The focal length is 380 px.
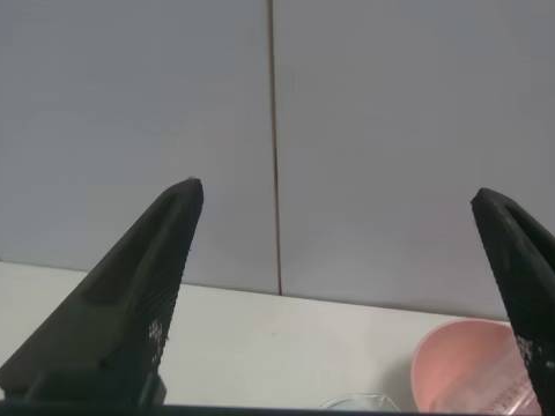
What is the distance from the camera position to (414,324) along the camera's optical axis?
0.438m

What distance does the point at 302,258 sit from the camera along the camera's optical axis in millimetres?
440

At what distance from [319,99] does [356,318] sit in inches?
10.50

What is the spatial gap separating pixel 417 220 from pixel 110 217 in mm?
354

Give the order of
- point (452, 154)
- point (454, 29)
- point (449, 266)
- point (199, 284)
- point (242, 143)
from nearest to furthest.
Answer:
point (454, 29) → point (452, 154) → point (242, 143) → point (449, 266) → point (199, 284)

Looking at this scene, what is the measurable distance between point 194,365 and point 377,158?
0.291m

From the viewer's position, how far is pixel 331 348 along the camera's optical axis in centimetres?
41.9

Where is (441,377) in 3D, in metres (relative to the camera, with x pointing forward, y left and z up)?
(0.349, -0.159, -0.164)

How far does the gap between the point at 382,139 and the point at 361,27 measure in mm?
96

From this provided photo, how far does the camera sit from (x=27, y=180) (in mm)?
455

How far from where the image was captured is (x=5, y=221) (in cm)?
50.5

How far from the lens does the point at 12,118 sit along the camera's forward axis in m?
0.406

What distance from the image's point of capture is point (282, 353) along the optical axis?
0.417m

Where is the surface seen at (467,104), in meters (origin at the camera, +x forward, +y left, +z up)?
(0.300, -0.158, 0.086)

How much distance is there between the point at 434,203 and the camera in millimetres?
360

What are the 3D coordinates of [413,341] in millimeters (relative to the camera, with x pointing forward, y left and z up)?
(420, -157, -154)

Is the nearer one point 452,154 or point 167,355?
point 452,154

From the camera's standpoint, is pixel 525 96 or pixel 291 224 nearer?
pixel 525 96

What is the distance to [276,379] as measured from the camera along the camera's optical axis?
1.285 feet

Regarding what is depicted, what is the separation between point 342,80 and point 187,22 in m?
0.134

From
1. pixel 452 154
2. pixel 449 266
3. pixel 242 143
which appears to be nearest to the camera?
pixel 452 154

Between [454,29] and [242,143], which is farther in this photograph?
[242,143]

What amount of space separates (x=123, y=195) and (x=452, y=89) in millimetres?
357
